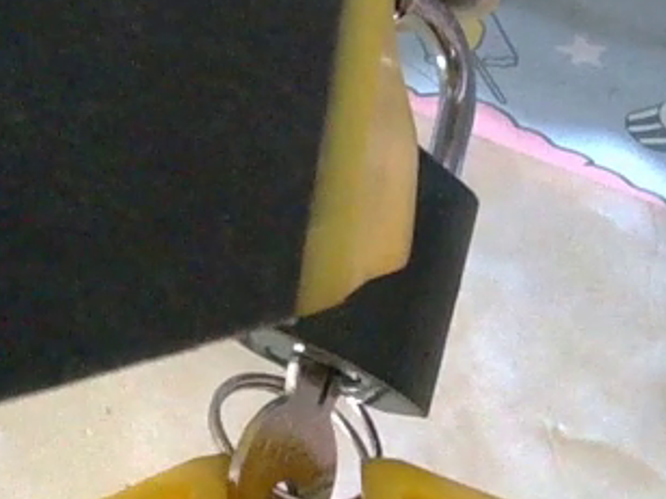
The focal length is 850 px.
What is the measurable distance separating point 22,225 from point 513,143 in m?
0.122

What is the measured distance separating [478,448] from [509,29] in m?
0.068

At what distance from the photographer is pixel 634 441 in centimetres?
14.8

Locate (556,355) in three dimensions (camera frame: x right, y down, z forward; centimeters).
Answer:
(3.8, 1.8, 14.8)

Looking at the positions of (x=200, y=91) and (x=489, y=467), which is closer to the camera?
(x=200, y=91)

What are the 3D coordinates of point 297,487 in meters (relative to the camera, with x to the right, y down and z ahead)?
(-0.004, 0.024, 0.090)

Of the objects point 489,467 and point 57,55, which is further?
point 489,467

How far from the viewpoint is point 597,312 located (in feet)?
0.496

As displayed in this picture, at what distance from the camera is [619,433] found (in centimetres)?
14.8

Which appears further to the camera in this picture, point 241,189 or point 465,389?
point 465,389

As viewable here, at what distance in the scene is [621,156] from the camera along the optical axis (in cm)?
14.0

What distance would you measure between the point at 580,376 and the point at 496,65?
5.8 centimetres

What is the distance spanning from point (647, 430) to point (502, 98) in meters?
0.063

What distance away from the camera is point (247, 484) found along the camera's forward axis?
0.085 meters

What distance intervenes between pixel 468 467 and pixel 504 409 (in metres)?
0.011

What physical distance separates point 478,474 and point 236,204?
10.3 cm

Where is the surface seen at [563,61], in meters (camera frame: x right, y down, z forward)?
(0.031, -0.025, 0.114)

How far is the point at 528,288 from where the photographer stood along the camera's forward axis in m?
0.149

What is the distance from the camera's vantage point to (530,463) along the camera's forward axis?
0.468ft

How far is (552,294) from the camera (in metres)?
0.150

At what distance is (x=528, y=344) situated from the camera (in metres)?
0.147
